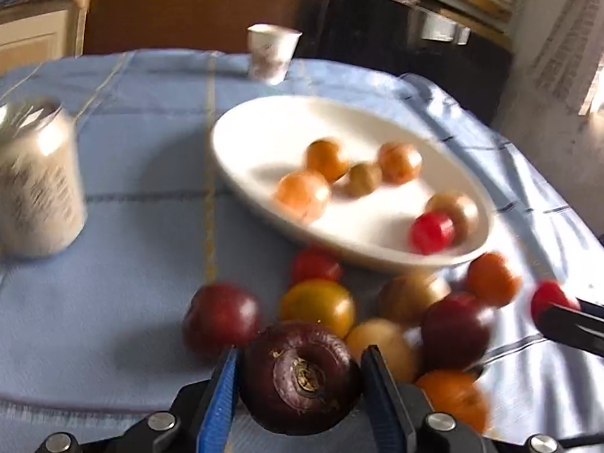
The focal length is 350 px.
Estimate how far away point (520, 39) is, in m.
1.210
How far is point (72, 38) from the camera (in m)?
0.819
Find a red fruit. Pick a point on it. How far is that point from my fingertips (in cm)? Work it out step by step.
Where the fingertips would meet: at (299, 360), depth: about 13.1 cm
Red fruit: at (223, 316), depth: about 15.7 cm
Ahead = object depth - fingertip depth = 15.7 - 13.1 = 2.6 cm
Right of the fingertips: about -3.5 cm
Down from the fingertips: about -1.3 cm
Total distance = sqrt(ahead^2 + right^2 + down^2) = sqrt(2.6^2 + (-3.5)^2 + (-1.3)^2) = 4.5 cm
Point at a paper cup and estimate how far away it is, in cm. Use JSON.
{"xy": [271, 44], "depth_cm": 43.1}
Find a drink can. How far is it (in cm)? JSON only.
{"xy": [26, 160], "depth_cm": 13.7}
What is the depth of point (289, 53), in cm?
45.8
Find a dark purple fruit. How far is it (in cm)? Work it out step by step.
Pixel: (300, 383)
Opposite edges: (244, 372), (358, 385)
Size in pixels = sqrt((358 - 244)^2 + (385 - 372)^2) = 115 px
Real size: about 3.8 cm
Distance = focal length * real size / size in pixels = 350 * 3.8 / 115 = 11.6 cm
